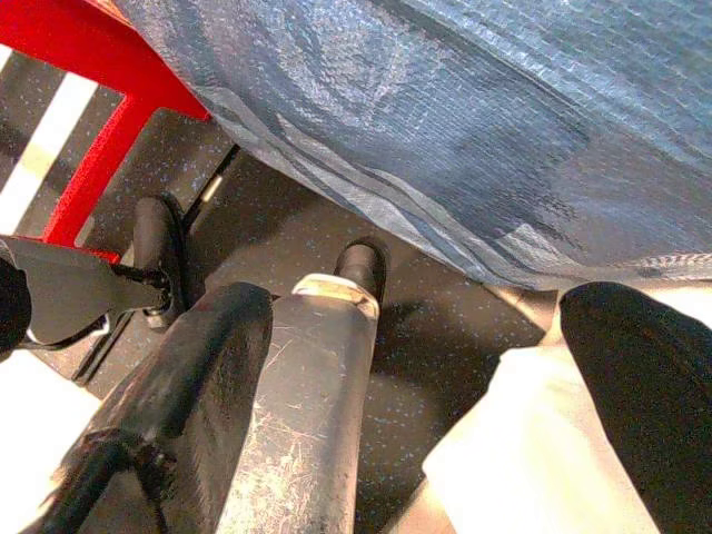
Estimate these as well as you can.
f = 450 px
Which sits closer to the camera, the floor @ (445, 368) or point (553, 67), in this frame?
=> Point (553, 67) is closer to the camera.
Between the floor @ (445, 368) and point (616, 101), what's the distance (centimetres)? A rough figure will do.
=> They're about 56 centimetres apart.
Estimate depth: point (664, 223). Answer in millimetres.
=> The depth is 135 millimetres.
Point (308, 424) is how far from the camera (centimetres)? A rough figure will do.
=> Estimated at 13 centimetres.
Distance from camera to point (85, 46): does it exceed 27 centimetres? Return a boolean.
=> True
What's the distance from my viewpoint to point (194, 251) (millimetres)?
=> 649 millimetres.
